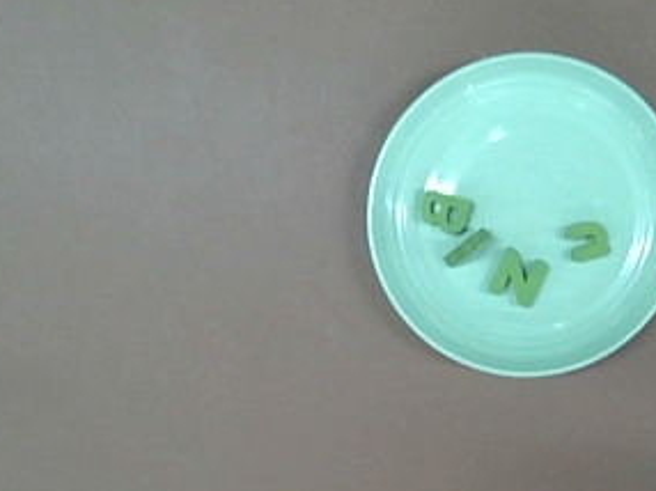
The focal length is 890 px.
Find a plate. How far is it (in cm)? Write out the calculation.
Position in the image: (528, 193)
Edges: (528, 53), (528, 375)
Size in pixels = 375 - 53 = 322 px
Actual size ≈ 20.0 cm
Depth = focal length × actual size / size in pixels = 890 × 20.0 / 322 = 55.3 cm
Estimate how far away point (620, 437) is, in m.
0.60
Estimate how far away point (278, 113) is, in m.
0.58
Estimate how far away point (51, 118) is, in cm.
58.2
